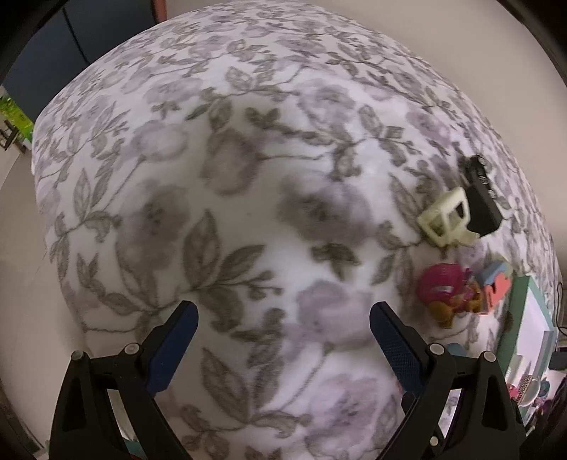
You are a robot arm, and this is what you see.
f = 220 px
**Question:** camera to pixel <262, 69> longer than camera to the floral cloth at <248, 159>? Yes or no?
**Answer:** yes

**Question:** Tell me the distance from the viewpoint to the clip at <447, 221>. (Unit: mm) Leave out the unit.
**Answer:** 131

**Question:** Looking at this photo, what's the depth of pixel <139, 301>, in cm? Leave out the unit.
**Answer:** 12.3

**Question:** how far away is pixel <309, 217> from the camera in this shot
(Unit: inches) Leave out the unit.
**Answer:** 5.8

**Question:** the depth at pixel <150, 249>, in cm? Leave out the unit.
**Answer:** 13.2

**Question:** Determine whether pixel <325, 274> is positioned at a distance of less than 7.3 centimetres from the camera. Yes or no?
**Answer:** no

